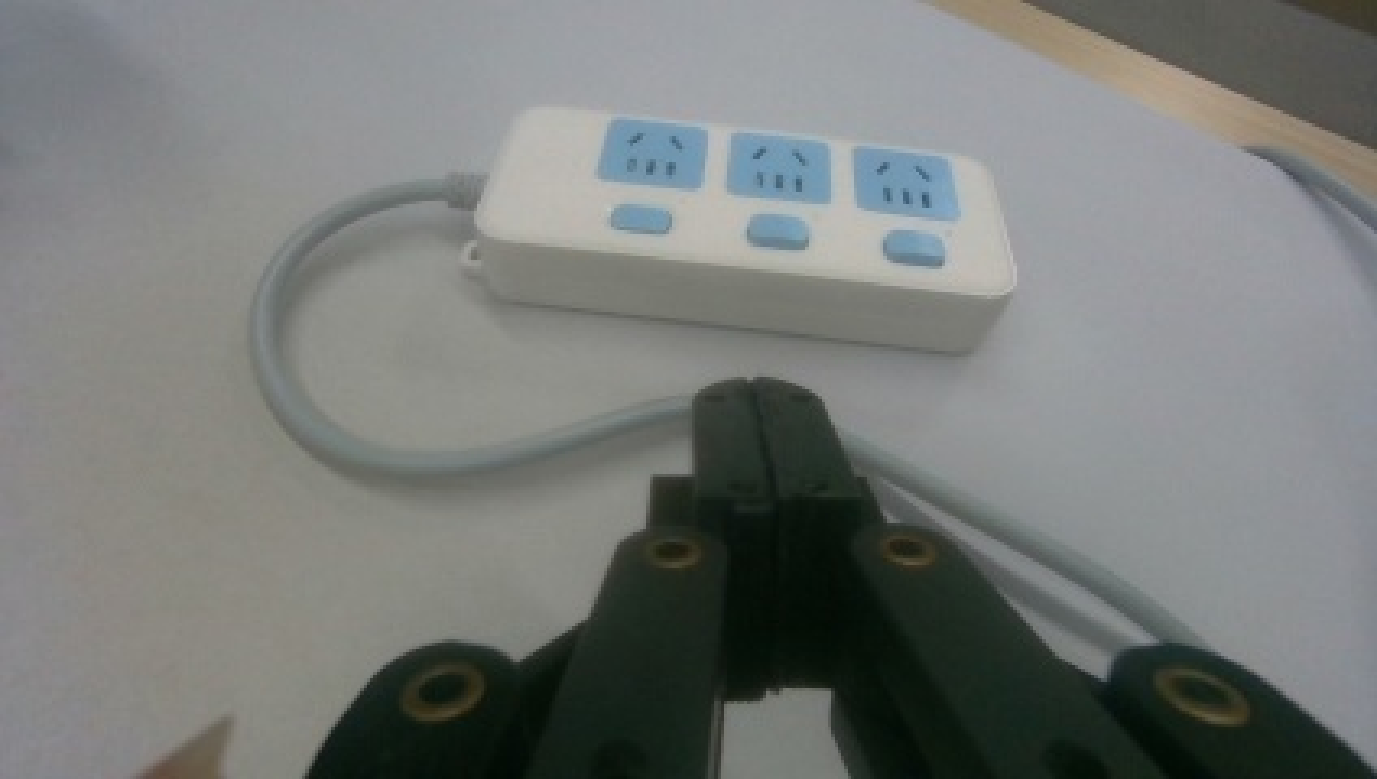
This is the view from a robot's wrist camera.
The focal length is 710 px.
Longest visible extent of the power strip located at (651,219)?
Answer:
Approx. 16.3 centimeters
